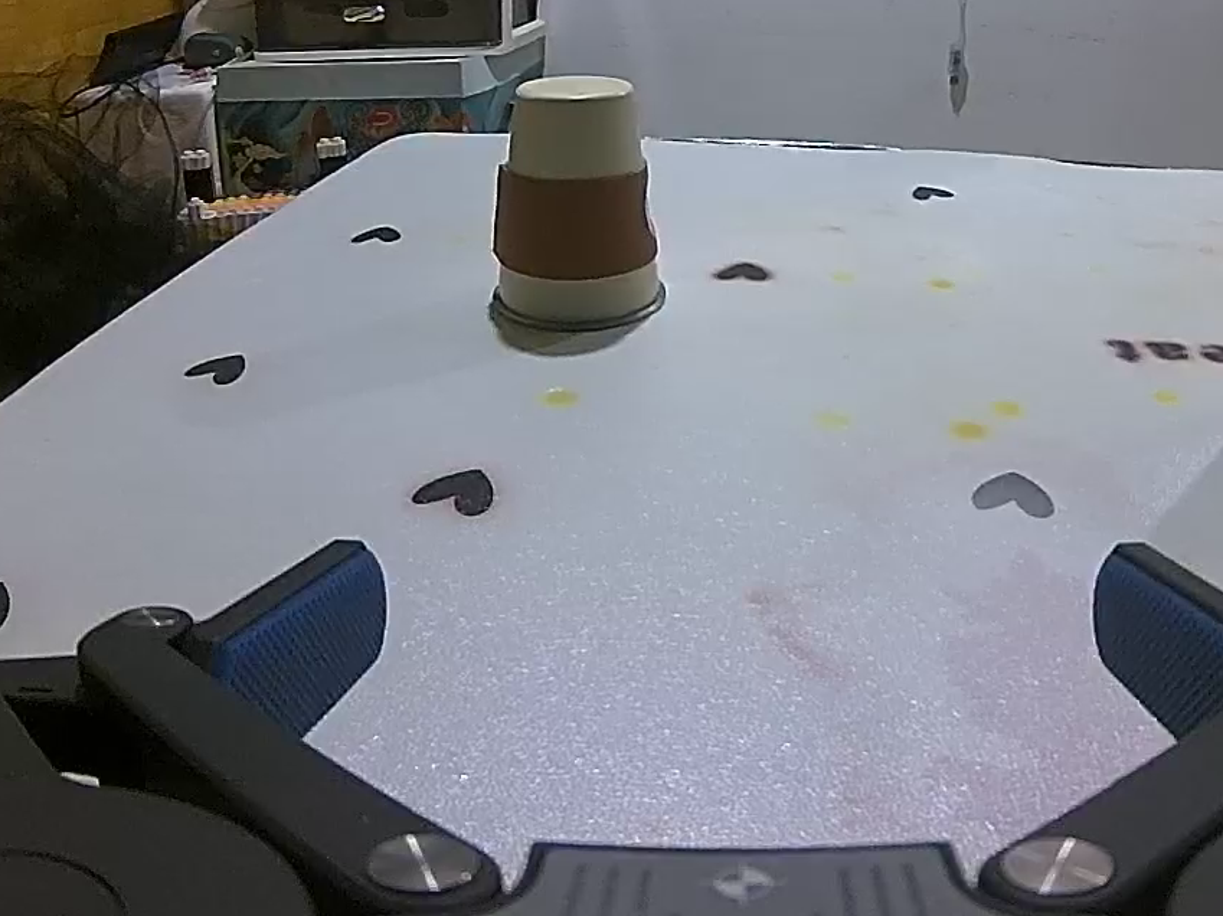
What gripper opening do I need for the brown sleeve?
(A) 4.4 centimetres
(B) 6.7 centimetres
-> A
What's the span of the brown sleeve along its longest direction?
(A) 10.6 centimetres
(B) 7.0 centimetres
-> B
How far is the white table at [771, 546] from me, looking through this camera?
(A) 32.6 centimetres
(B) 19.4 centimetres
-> A
